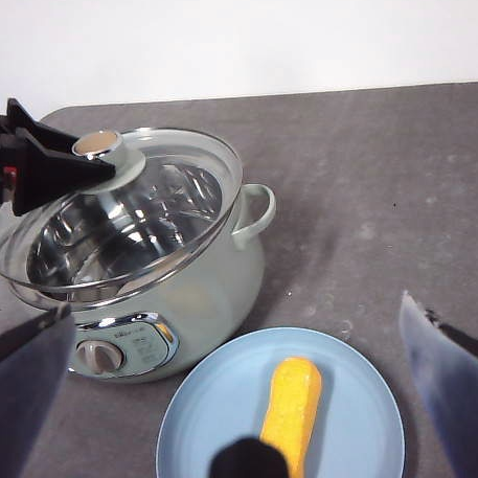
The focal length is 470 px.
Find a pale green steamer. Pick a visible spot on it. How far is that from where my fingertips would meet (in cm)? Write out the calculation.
Where the fingertips would meet: at (241, 316), depth ≈ 13.4 cm
Pale green steamer: at (203, 291), depth ≈ 41.2 cm
Ahead = object depth - fingertip depth = 41.2 - 13.4 = 27.8 cm
Right of the fingertips ≈ -3.3 cm
Down from the fingertips ≈ 3.2 cm
Total distance = √(ahead² + right² + down²) = √(27.8² + (-3.3)² + 3.2²) = 28.2 cm
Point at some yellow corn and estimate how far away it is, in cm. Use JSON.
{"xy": [291, 400], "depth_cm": 38.2}
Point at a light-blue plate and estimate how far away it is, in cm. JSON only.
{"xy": [359, 416], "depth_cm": 39.3}
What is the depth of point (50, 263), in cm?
49.4
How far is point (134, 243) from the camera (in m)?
0.561
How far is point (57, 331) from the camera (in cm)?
11.5
